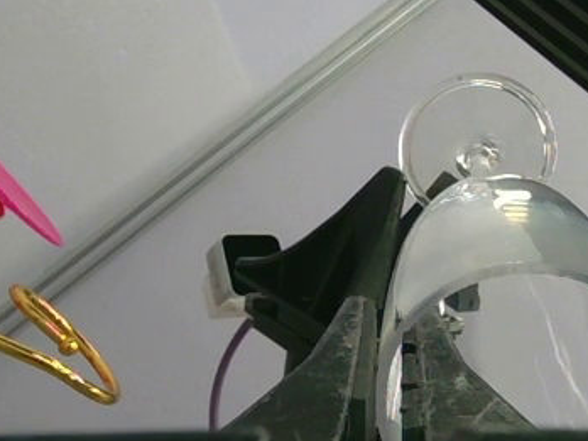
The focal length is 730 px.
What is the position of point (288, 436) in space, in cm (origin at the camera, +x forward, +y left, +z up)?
(8.1, 0.0, -2.4)

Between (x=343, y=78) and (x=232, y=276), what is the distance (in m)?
0.60

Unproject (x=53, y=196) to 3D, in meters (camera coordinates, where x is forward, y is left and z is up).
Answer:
(0.842, 0.259, 0.025)

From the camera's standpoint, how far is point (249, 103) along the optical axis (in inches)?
37.28

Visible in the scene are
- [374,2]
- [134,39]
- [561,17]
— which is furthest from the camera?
[561,17]

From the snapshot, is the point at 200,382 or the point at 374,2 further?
the point at 374,2

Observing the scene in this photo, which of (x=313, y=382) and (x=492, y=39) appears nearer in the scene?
(x=313, y=382)

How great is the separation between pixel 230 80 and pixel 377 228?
59.1cm

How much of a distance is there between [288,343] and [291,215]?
55.8 centimetres

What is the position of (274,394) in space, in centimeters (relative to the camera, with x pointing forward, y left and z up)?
(9.7, 0.2, -2.3)

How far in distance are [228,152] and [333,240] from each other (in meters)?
0.61

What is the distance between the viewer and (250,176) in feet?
3.12

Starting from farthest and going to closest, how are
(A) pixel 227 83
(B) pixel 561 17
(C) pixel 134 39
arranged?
(B) pixel 561 17, (A) pixel 227 83, (C) pixel 134 39

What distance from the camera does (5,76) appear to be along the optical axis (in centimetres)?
69.0

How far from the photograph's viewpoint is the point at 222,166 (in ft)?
3.15

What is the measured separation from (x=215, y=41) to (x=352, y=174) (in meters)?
0.24

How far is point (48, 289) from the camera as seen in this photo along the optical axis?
3.055ft

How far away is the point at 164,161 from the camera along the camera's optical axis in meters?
0.92

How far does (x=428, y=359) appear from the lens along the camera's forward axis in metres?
0.11

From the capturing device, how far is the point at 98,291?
37.03 inches

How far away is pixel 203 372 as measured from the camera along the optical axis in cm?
87.7

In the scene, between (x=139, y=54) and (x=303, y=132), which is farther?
(x=303, y=132)

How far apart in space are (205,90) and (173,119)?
1.95 inches
